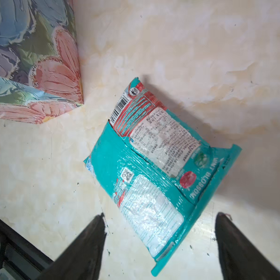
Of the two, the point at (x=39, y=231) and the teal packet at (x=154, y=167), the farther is the point at (x=39, y=231).
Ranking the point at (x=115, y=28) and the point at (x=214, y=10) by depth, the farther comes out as the point at (x=115, y=28).
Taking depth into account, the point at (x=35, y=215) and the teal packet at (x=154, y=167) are 26 centimeters apart.
